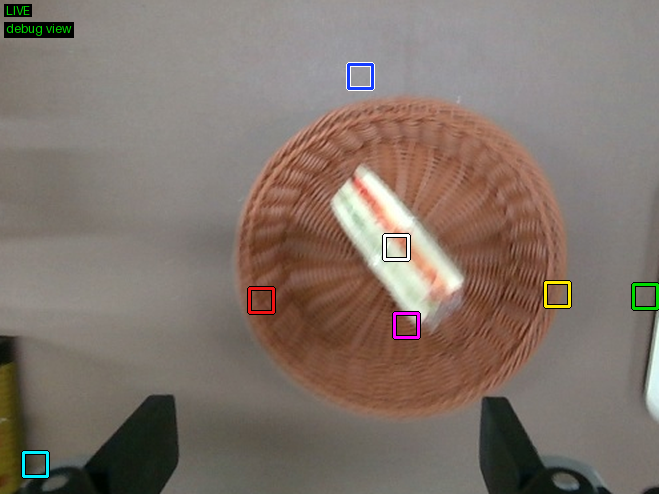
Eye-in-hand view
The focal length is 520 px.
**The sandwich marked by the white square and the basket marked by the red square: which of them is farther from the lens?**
The basket, it's more distant.

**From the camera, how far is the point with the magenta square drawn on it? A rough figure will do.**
Roughly 20 inches from the viewpoint.

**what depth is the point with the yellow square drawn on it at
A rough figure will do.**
The camera is 17 inches from the point with the yellow square drawn on it.

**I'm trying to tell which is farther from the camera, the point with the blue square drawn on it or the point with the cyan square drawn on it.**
That would be the point with the cyan square drawn on it.

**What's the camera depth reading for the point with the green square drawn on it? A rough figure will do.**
The point with the green square drawn on it sits about 19 inches away.

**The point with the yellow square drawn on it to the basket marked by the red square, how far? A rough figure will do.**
It's about 10 inches.

